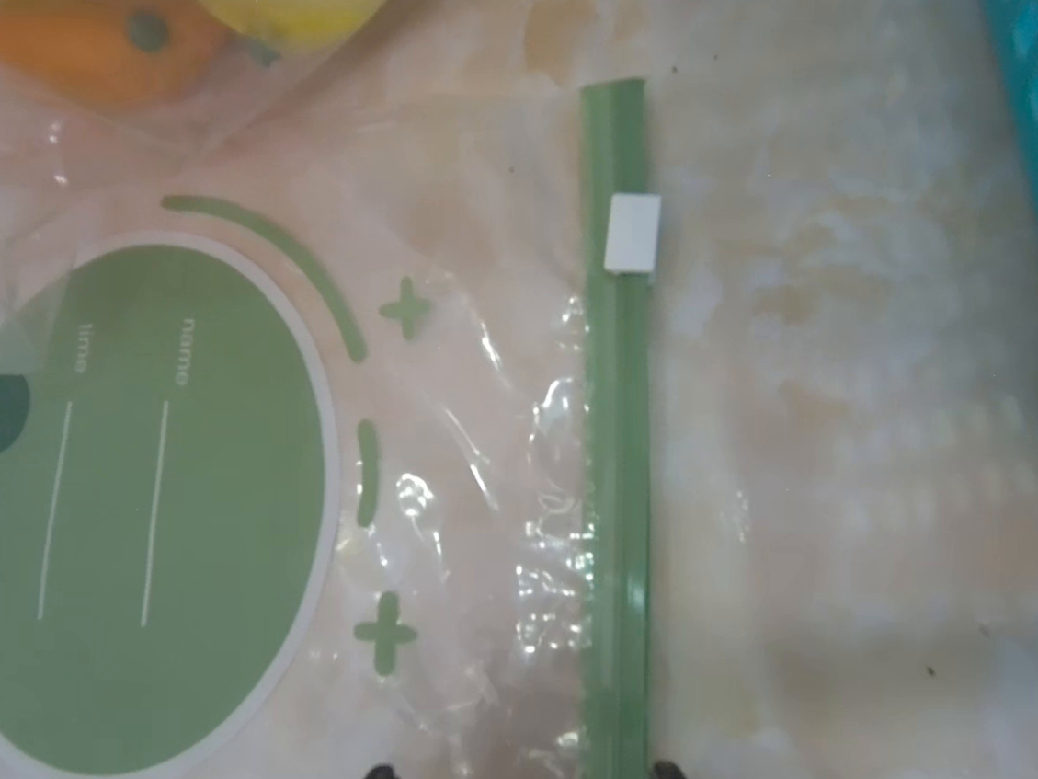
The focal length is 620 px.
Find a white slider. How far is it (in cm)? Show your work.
Position in the image: (633, 233)
Edges: (629, 274), (636, 193)
Span in the image = √((636 − 629)² + (274 − 193)²) = 81 px
Real span ≈ 1.5 cm
Depth = focal length × real span / span in the image = 620 × 1.5 / 81 = 11.5 cm
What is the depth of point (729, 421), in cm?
11.4
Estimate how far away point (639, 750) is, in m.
0.11
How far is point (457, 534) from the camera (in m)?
0.12
